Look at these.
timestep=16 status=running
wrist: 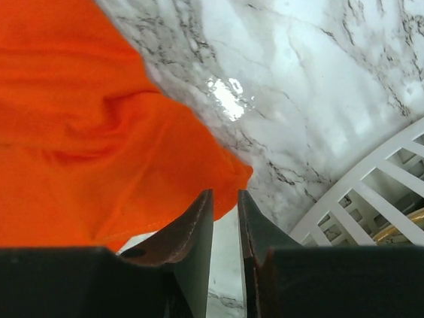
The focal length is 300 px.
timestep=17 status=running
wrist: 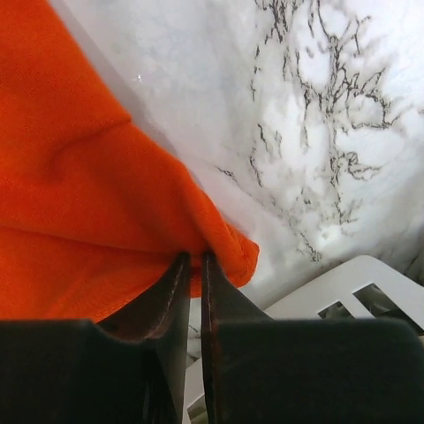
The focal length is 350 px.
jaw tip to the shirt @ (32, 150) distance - 7.6 cm.
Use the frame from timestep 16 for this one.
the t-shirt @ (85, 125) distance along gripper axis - 2.9 cm.
